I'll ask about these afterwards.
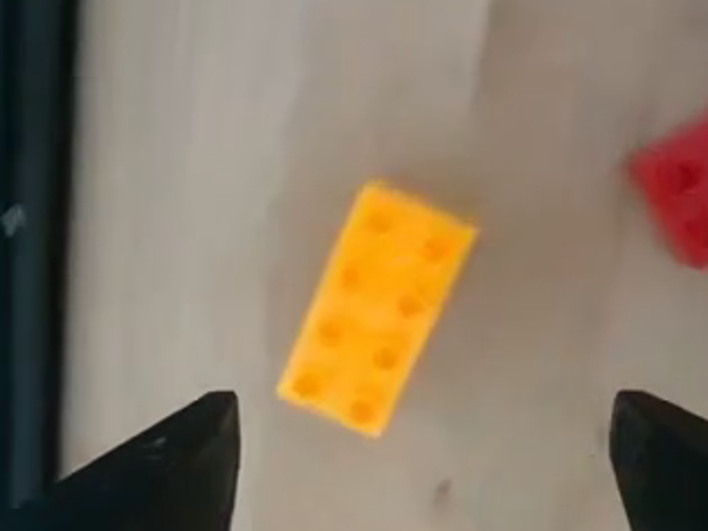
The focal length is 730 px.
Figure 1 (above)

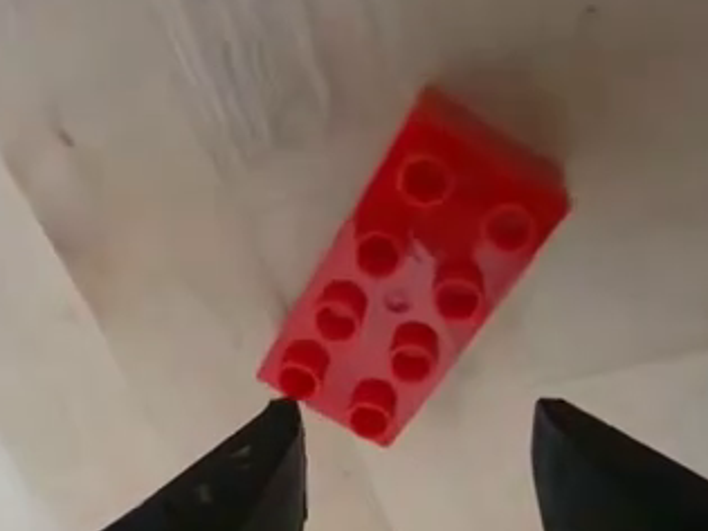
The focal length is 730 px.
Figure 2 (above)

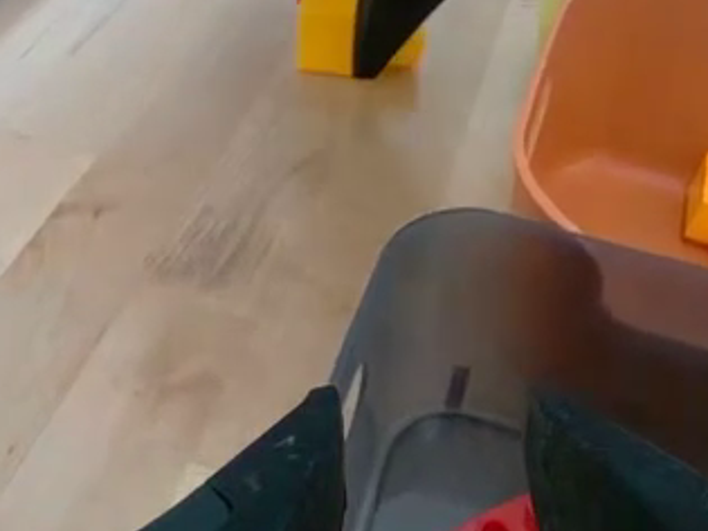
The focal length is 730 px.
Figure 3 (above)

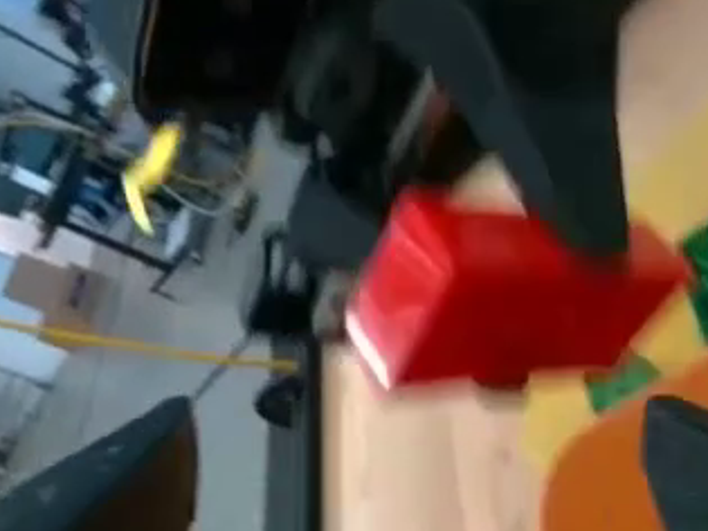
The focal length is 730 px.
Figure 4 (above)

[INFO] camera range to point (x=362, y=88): 20 cm
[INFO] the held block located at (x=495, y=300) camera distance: 12 cm
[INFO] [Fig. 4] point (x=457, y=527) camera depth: 44 cm
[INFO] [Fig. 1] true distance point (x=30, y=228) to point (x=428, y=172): 11 cm
